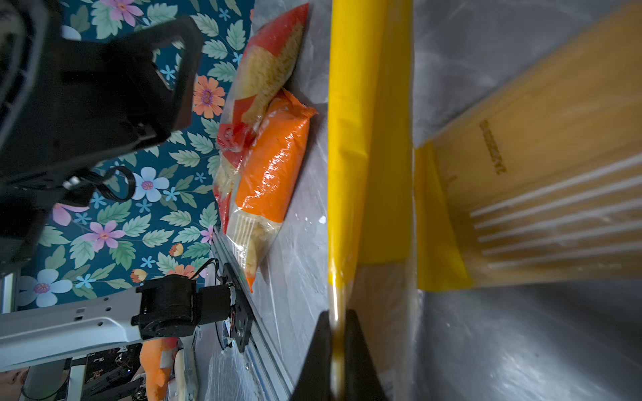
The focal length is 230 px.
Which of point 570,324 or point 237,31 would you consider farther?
point 237,31

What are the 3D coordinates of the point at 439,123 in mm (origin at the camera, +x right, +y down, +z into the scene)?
(73, -46, 160)

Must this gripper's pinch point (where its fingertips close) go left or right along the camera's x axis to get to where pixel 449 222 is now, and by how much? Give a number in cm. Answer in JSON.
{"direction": "right", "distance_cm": 6.2}

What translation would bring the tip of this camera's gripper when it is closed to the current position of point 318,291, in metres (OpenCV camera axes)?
(-0.018, 0.052, 0.156)

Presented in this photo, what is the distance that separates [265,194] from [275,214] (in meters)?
0.033

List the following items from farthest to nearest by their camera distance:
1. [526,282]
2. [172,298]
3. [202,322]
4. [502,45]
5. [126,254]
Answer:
[126,254] → [202,322] → [172,298] → [502,45] → [526,282]

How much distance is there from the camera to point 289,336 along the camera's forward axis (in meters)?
0.289

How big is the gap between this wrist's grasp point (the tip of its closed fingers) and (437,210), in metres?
0.079

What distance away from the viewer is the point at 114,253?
1.926 feet

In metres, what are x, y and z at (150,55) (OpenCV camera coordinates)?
(-0.136, -0.094, 0.163)

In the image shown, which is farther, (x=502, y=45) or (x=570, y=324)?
(x=502, y=45)

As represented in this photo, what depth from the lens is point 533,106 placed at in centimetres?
9.6

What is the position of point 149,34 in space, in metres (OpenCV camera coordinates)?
(-0.123, -0.098, 0.148)

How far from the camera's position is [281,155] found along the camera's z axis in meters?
0.275

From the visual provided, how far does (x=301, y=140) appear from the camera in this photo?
26.4 cm

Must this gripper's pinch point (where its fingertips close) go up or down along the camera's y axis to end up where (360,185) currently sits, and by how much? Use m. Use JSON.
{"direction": "up", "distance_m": 0.053}

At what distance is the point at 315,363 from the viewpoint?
0.223 ft

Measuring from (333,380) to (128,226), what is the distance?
762mm

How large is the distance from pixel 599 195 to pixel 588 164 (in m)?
0.011

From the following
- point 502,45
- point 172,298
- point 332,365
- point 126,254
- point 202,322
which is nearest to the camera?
point 332,365

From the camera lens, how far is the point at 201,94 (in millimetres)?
628

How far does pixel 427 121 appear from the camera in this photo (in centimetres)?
16.7

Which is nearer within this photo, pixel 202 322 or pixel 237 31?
pixel 202 322

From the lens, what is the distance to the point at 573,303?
102mm

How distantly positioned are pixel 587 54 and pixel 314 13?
0.333 meters

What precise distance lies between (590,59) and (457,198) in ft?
0.223

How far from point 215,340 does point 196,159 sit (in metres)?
0.454
